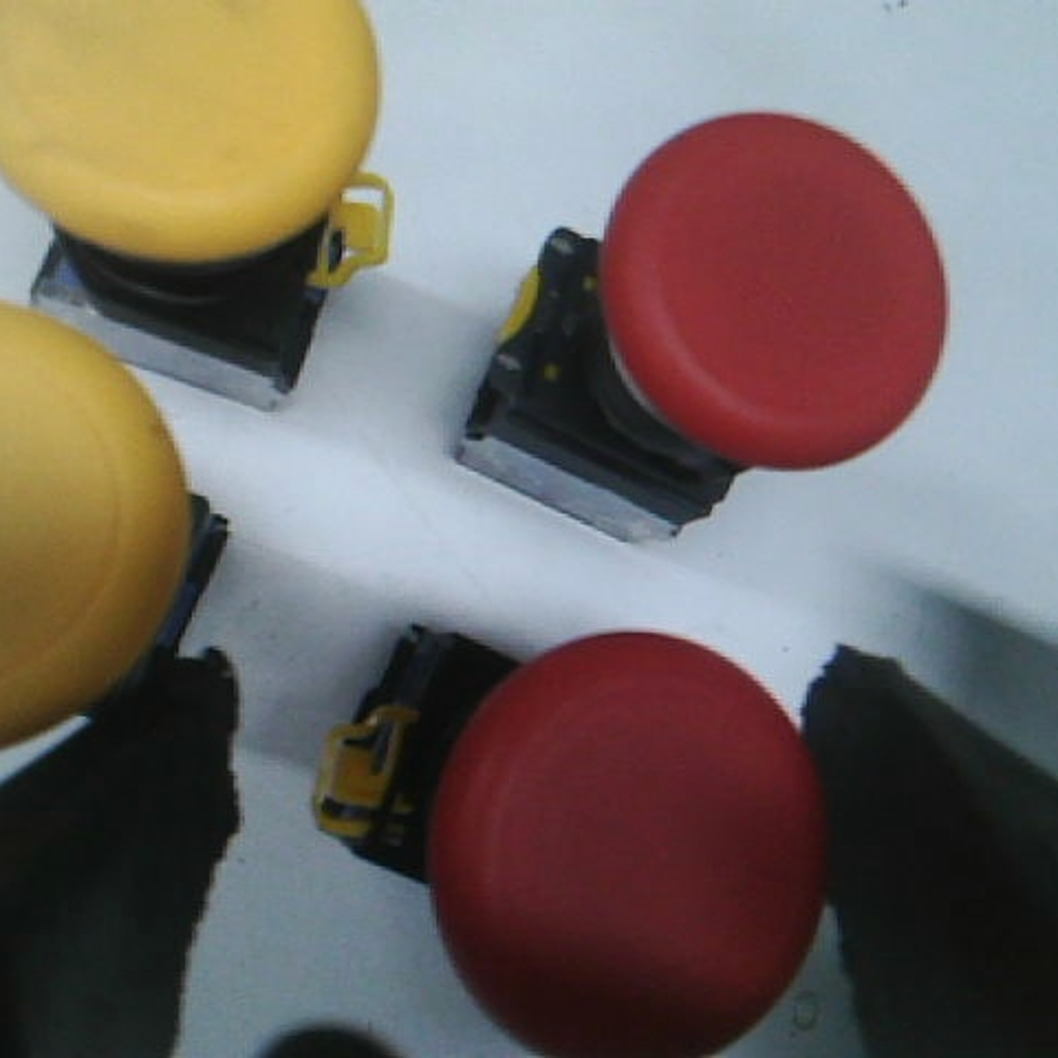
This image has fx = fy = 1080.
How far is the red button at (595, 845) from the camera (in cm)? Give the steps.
True size ≈ 3.7 cm
Opposite edges: (430, 845), (823, 845)
Size in pixels = 823 − 430 = 393 px
Distance = focal length × true size ÷ size in pixels = 1080 × 3.7 ÷ 393 = 10.2 cm
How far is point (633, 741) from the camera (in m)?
0.098
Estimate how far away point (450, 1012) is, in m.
0.163
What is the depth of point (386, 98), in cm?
18.5
